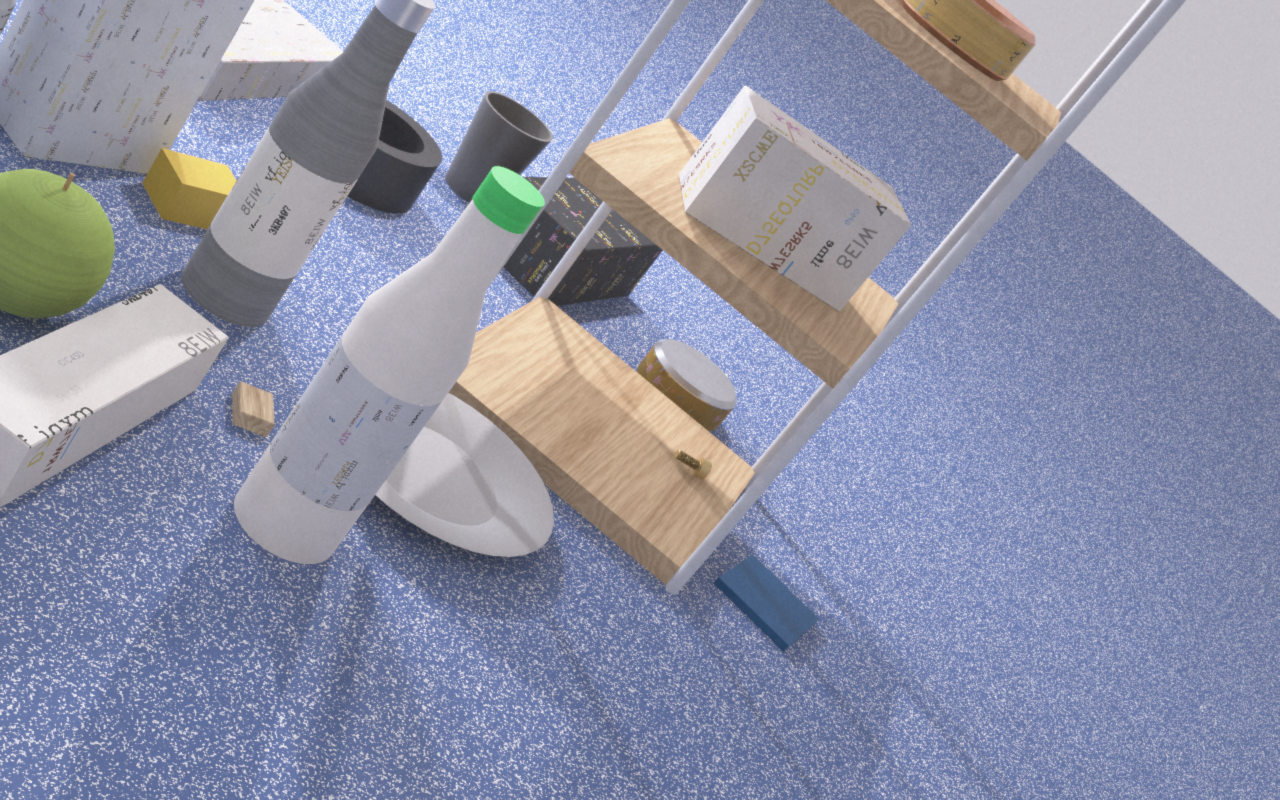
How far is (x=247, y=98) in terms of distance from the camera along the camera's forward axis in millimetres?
1194

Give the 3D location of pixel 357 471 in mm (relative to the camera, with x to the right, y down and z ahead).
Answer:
(-143, 36, 746)

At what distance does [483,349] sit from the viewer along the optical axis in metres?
1.061

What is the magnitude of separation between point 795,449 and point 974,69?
0.258 m

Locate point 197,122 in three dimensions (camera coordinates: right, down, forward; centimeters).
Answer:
(-33.0, -20.7, 110.4)

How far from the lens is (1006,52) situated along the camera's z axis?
0.907 meters

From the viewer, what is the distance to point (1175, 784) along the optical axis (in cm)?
126.5

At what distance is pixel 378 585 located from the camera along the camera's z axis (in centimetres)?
80.1

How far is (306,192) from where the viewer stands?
2.870ft

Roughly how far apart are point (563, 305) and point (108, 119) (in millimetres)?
432

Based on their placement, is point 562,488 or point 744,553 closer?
point 562,488

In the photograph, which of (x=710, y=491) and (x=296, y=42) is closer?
(x=710, y=491)

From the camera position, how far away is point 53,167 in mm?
930

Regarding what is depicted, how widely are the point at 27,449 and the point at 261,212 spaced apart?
268 mm

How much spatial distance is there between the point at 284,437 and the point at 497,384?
0.291 meters

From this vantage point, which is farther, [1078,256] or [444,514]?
[1078,256]

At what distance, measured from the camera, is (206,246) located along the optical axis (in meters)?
0.904
